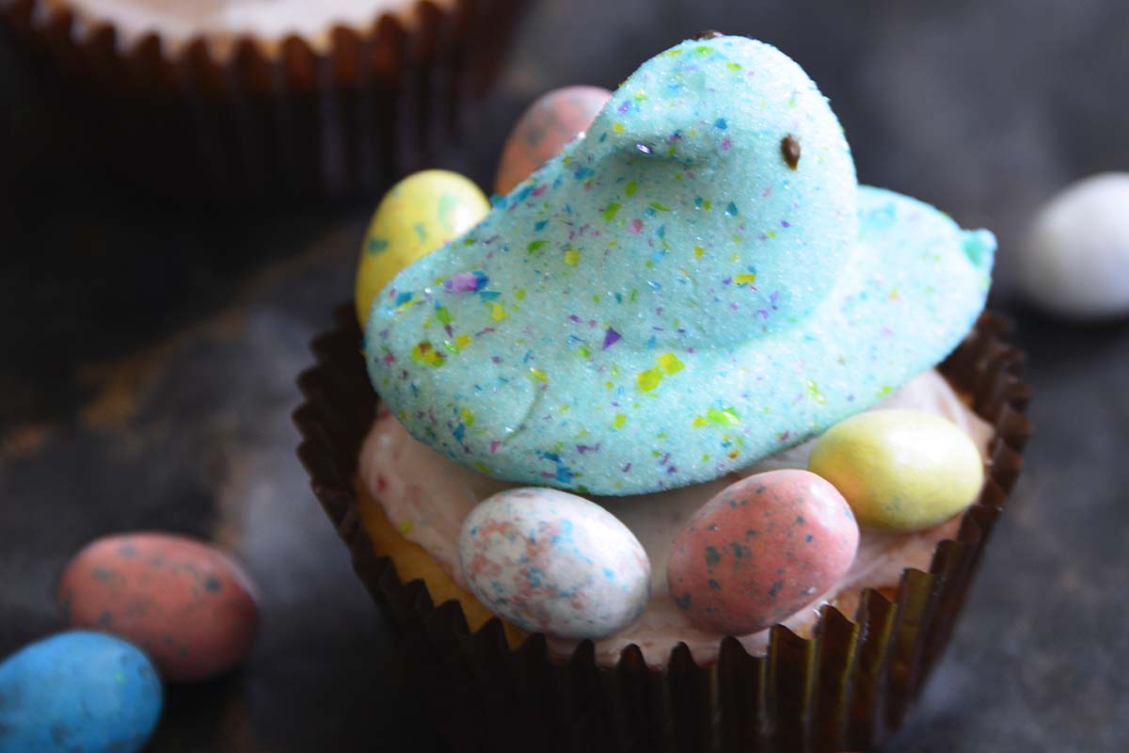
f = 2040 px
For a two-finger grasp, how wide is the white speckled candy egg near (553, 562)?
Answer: 1.2 cm.
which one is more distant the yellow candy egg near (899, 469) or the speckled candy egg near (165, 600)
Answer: The speckled candy egg.
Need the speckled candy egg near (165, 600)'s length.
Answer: 2.1 cm.
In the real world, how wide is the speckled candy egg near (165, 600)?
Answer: 1.2 cm.
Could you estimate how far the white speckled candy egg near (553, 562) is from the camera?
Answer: 17.4 cm.
